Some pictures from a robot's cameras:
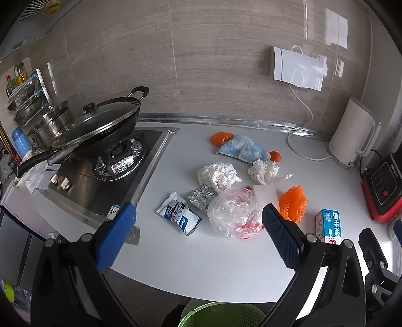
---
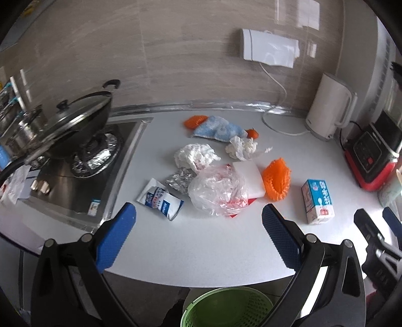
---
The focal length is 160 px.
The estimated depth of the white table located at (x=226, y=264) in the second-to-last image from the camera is 26.4 centimeters.
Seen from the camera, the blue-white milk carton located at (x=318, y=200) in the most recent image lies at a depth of 26.6 centimeters.
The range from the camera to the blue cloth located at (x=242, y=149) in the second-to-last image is 45.4 centimeters.
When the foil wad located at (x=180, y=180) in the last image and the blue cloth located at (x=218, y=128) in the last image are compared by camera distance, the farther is the blue cloth.
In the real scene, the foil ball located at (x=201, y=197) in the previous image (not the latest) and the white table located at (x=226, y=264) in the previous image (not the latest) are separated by 17.5 centimeters, point to point.
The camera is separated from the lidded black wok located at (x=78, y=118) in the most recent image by 25.9 centimeters.
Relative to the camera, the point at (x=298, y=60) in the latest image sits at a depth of 39.4 centimeters.
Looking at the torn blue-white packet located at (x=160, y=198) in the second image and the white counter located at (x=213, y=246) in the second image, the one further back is the torn blue-white packet.
